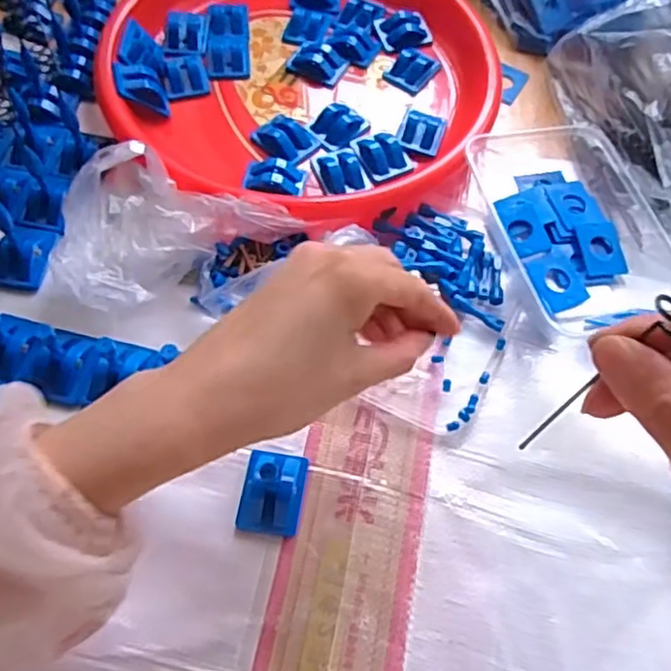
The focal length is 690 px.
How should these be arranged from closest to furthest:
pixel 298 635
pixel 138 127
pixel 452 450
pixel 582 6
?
pixel 298 635 → pixel 452 450 → pixel 138 127 → pixel 582 6

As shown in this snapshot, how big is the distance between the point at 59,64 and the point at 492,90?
33.4 cm

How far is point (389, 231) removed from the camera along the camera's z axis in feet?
1.551

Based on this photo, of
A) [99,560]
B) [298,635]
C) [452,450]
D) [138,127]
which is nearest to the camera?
[99,560]

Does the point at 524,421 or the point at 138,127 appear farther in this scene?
the point at 138,127

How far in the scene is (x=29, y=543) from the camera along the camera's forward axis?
247mm

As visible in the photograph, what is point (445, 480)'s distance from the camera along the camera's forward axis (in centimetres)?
40.3

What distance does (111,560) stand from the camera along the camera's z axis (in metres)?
0.272

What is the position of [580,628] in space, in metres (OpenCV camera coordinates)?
(0.130, 0.154, 0.366)

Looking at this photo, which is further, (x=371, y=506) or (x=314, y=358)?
(x=371, y=506)

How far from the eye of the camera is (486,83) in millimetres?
521

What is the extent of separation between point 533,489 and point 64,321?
0.306 meters

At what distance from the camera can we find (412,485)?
0.400 metres

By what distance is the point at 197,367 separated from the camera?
27.7cm

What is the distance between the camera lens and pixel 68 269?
42.1 cm

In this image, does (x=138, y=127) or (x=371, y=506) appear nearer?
(x=371, y=506)

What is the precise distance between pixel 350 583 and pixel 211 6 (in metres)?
0.471

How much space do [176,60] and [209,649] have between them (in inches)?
16.72

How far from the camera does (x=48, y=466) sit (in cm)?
25.9

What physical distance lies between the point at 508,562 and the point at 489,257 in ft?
0.651

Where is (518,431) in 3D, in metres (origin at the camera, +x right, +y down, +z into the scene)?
(0.112, 0.058, 0.417)

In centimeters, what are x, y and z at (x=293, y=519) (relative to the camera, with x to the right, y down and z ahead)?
(-2.2, 9.9, 38.3)

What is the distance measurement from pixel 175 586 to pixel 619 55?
456mm
